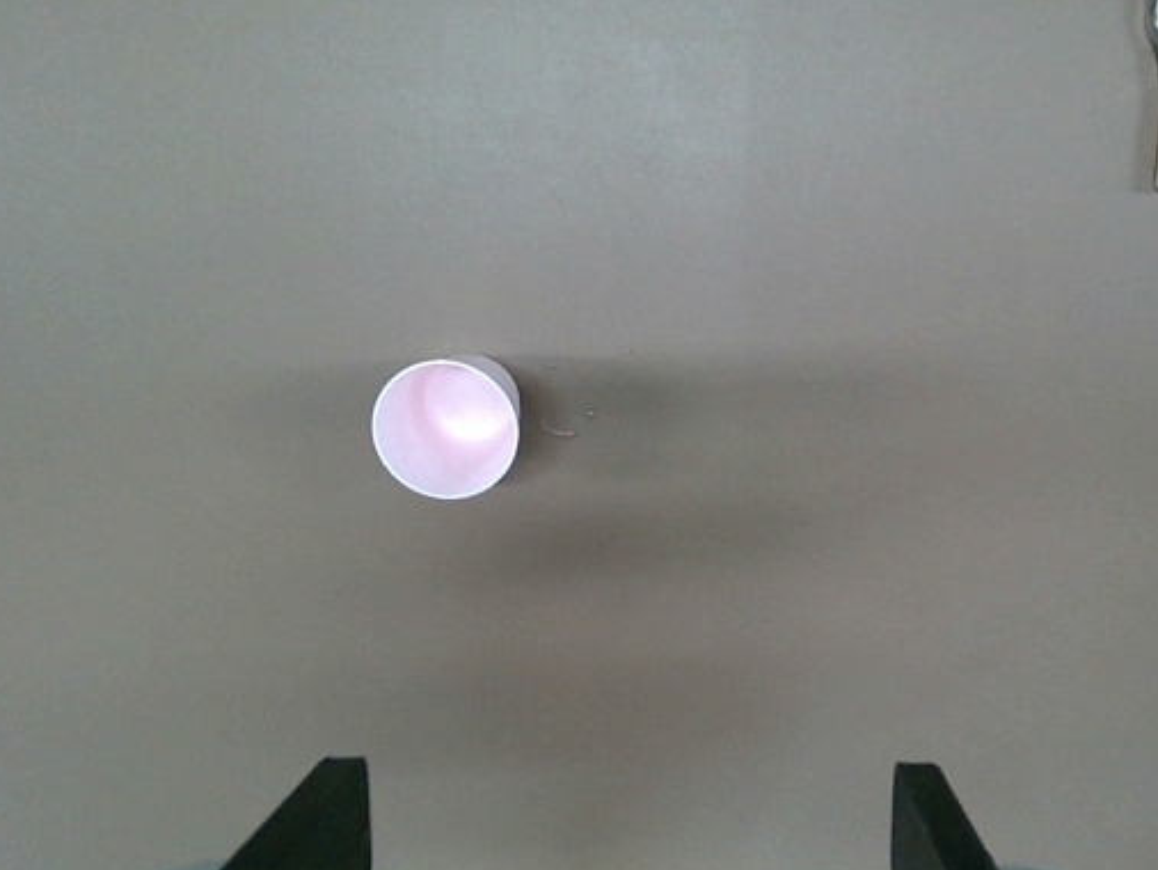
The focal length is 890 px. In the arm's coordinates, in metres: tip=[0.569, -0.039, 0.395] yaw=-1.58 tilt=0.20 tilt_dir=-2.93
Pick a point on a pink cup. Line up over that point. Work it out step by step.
Pink cup: pixel (447, 415)
Where the gripper would land: (643, 364)
Error right in the image ≈ -0.120 m
Error up in the image ≈ -0.025 m
Image right, in the arm's axes = (cos(yaw), sin(yaw)) = (cos(-1.58), sin(-1.58)) = (-0.009, -1.000)
Image up, in the arm's axes = (-sin(yaw), cos(yaw)) = (1.000, -0.009)
Move = error right × image right + error up × image up = -0.120 × (-0.009, -1.000) + (-0.025) × (1.000, -0.009) = (-0.024, 0.120) m
Target = tip + move = (0.569, -0.039) + (-0.024, 0.120) = (0.545, 0.081) m
Length of the move = √((-0.024)² + 0.120²) = 0.122 m
Lined up already (within 0.02 m)? 0.122 ≥ 0.02, so no
